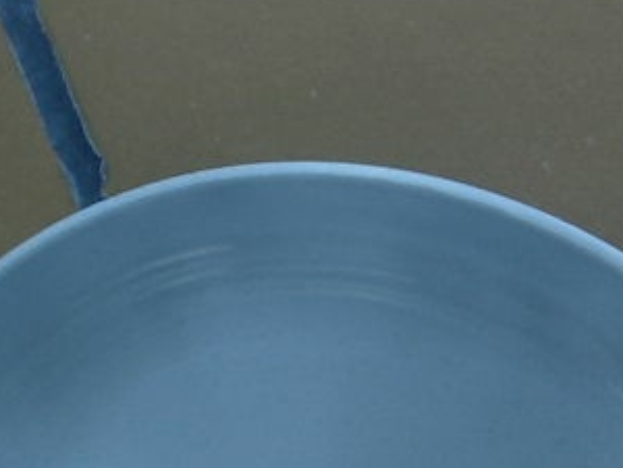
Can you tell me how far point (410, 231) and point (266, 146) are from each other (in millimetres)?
42

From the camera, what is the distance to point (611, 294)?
0.549ft

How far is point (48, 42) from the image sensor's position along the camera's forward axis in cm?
21.5

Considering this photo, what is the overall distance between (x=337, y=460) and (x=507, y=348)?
0.128ft

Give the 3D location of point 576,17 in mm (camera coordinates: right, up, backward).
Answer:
(51, 42, -197)

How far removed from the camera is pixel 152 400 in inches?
7.67

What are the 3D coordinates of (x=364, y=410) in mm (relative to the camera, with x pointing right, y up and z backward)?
(10, -35, -189)

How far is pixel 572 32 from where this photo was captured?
0.646ft

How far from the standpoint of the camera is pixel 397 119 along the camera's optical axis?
20.0 cm

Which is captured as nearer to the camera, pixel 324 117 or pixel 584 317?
pixel 584 317

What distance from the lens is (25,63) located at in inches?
8.50

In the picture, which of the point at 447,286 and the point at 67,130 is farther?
the point at 67,130

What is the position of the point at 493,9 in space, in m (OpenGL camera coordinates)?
(0.036, 0.045, -0.200)

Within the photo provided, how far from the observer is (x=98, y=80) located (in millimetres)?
212

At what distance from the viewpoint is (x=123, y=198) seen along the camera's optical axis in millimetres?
178

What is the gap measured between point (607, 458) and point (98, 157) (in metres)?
0.119

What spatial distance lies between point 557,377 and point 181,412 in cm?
7.3

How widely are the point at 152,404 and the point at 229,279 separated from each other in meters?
0.031

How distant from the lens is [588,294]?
0.558ft

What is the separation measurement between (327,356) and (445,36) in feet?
0.227

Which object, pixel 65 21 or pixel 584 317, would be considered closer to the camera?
pixel 584 317
